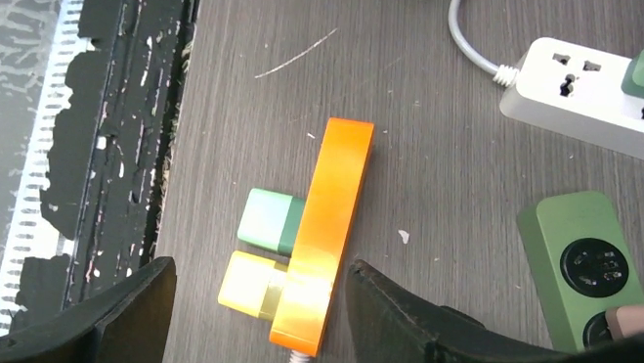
i need the depth for the green square plastic plug at column 272, row 216
(in m) The depth is 0.299 meters.
what sideways move puts the gripper in line with the green square plastic plug at column 272, row 216 (m)? I'd say 0.008 meters right.
